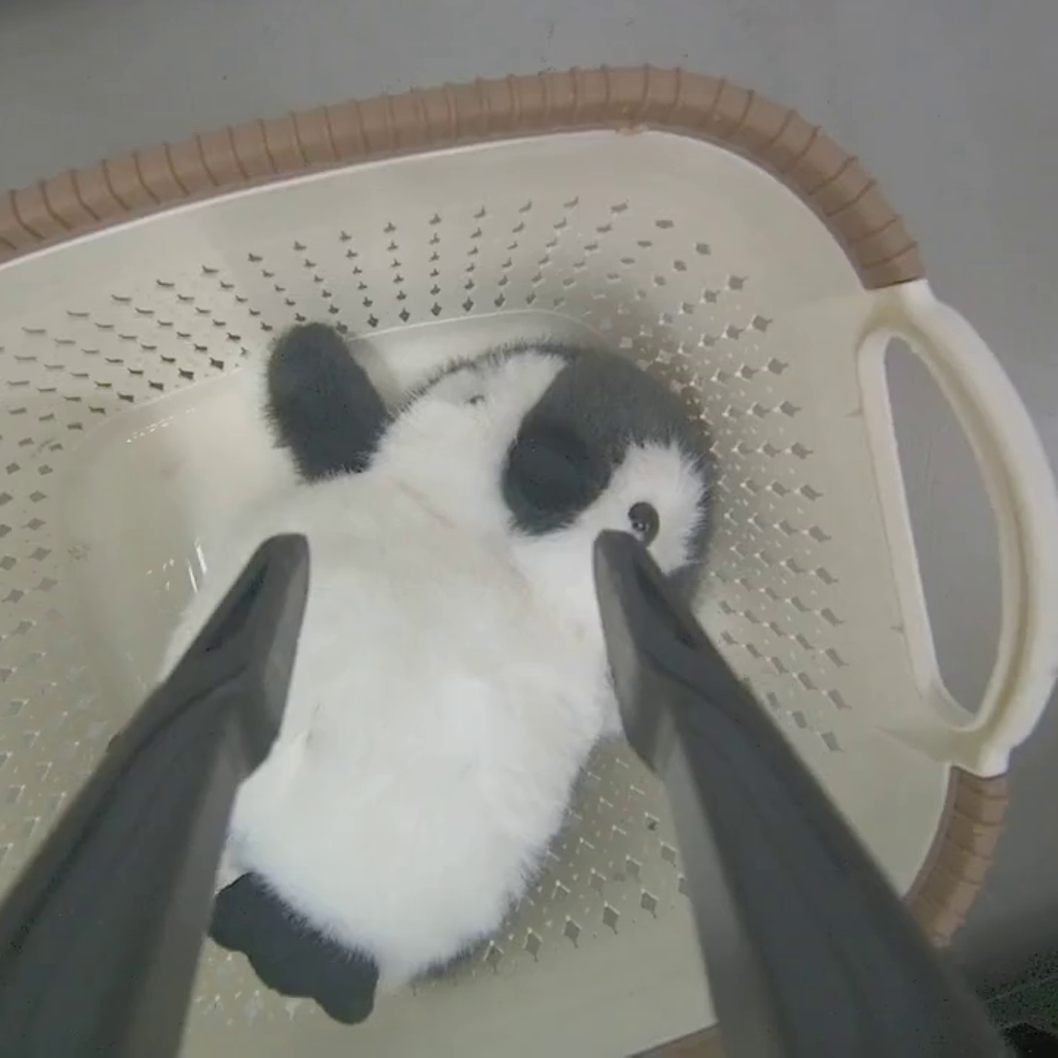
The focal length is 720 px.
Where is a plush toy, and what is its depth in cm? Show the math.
Position in the image: (456, 497)
Opposite edges: (300, 995), (524, 345)
Apparent span = sqrt((524 - 300)**2 + (995 - 345)**2) = 688 px
True span ~ 20.6 cm
Distance = focal length * true span / apparent span = 720 * 20.6 / 688 = 21.6 cm
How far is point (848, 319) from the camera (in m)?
0.176
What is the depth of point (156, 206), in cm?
16.2
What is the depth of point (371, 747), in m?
0.188
